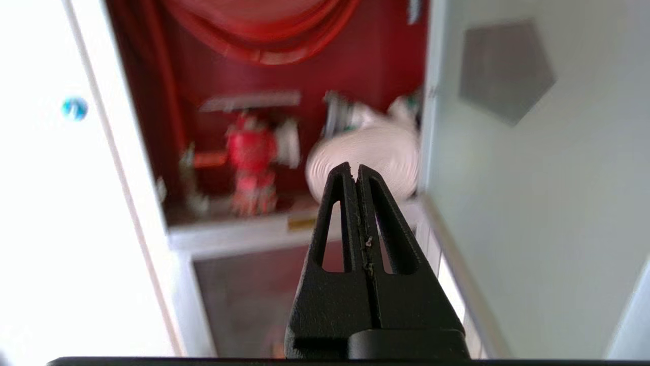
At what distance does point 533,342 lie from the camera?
403 mm

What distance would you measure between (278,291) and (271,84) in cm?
52.2

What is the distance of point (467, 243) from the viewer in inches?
22.38

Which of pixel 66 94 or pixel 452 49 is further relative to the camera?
pixel 66 94

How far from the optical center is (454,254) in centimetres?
59.1

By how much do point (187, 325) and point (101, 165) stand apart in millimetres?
475

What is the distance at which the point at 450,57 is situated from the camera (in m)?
0.62

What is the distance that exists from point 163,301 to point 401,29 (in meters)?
1.06

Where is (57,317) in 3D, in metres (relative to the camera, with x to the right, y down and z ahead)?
(-0.844, 0.416, 1.020)

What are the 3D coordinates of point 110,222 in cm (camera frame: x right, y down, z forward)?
(-61.6, 10.8, 93.3)

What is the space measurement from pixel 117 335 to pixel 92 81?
2.672 feet

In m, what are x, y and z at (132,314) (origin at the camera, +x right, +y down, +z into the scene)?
(-0.633, 0.421, 1.064)

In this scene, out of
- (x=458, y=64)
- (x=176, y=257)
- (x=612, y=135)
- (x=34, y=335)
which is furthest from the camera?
(x=34, y=335)

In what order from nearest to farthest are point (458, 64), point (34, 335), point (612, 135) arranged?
point (612, 135), point (458, 64), point (34, 335)

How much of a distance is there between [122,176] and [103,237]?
0.676 ft

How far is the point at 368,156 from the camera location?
2.594 feet

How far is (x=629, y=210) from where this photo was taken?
10.70 inches

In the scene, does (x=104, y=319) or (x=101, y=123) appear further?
(x=104, y=319)

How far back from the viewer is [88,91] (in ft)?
2.59

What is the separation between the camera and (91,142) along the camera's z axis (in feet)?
2.75

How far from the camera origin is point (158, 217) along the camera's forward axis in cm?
71.9

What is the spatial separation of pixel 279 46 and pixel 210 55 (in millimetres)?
182

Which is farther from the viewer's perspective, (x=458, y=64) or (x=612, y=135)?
(x=458, y=64)
